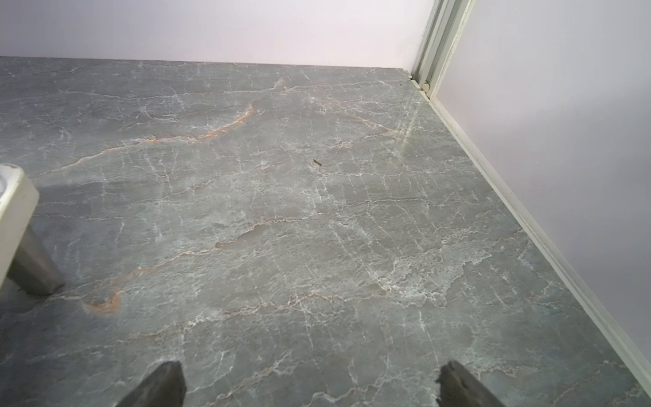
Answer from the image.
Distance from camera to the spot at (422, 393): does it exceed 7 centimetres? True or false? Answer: true
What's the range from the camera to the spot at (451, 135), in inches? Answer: Close to 13.6 inches.
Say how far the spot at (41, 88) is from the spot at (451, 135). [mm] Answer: I get 441 millimetres.
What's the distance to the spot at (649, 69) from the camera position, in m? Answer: Looks like 0.235 metres.
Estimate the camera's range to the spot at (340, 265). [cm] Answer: Looks like 21.0 centimetres.
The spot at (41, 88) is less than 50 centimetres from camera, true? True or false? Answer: true
